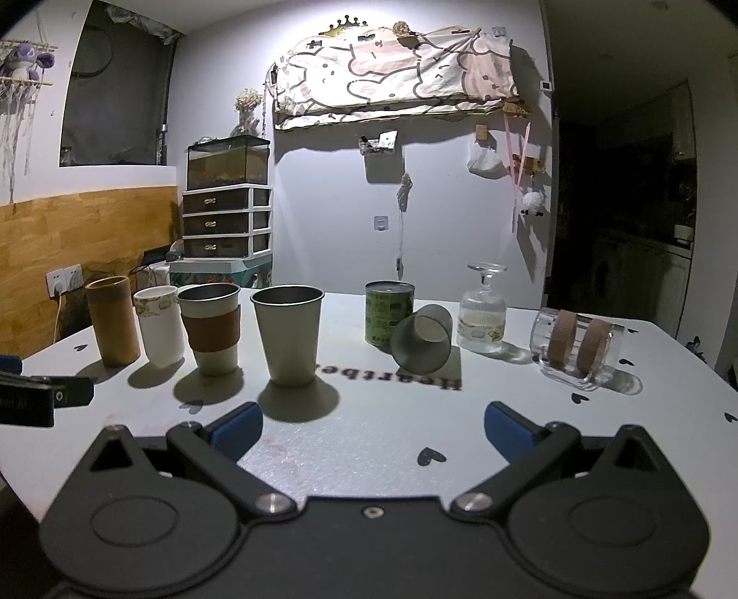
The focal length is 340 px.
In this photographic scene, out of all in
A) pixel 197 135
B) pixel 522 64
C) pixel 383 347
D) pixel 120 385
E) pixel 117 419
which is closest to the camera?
pixel 117 419

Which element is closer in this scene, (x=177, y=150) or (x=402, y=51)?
(x=402, y=51)

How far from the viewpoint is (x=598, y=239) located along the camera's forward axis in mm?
2505

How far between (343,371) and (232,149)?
3.791 ft

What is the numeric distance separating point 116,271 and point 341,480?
1399 mm

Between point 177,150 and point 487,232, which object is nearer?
point 487,232

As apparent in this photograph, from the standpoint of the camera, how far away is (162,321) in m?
0.385

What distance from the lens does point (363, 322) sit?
611 millimetres

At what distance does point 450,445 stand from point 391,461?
59 millimetres

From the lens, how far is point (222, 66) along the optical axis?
1.191 m

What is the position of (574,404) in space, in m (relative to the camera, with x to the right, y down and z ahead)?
(0.235, 0.101, 0.351)

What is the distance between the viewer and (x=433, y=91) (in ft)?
3.492

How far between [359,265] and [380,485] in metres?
1.196

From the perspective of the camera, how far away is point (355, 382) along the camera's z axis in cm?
40.7

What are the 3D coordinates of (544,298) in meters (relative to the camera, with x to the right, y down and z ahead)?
(0.685, -0.089, 1.282)

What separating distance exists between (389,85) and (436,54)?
0.780 ft

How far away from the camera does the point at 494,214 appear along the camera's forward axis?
1212 millimetres

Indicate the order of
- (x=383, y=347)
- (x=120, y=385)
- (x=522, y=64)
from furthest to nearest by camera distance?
(x=522, y=64), (x=383, y=347), (x=120, y=385)

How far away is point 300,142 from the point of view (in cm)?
125.8

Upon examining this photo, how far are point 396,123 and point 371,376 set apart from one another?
1.117 meters

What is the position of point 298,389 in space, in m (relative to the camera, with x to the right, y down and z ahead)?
(-0.091, 0.081, 0.386)

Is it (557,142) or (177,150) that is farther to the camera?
(177,150)

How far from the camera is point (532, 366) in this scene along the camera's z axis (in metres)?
0.450
